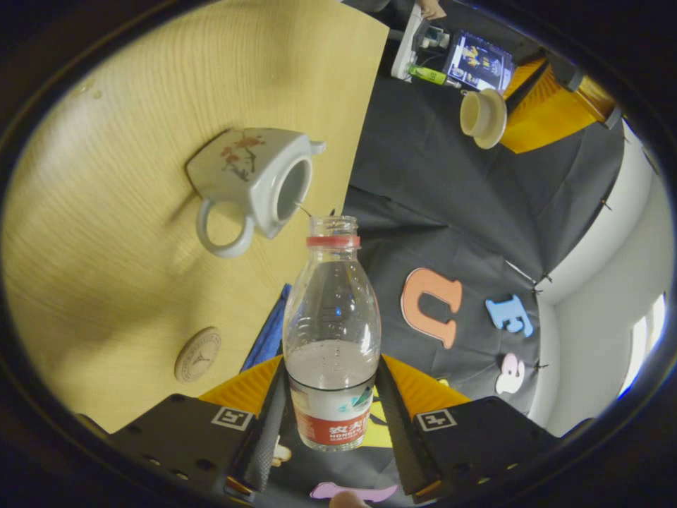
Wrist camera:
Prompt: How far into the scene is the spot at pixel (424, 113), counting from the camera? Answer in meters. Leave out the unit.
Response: 0.762

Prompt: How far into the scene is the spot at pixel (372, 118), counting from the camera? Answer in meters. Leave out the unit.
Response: 0.858

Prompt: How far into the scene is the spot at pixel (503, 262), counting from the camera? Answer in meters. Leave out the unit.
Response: 1.156

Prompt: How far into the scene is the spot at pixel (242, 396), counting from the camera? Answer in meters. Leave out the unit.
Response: 0.082

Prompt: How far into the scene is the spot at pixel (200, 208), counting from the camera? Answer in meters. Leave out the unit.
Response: 0.141

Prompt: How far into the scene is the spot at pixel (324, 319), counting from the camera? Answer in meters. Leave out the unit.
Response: 0.111

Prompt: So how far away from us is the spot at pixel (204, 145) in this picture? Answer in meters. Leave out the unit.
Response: 0.138

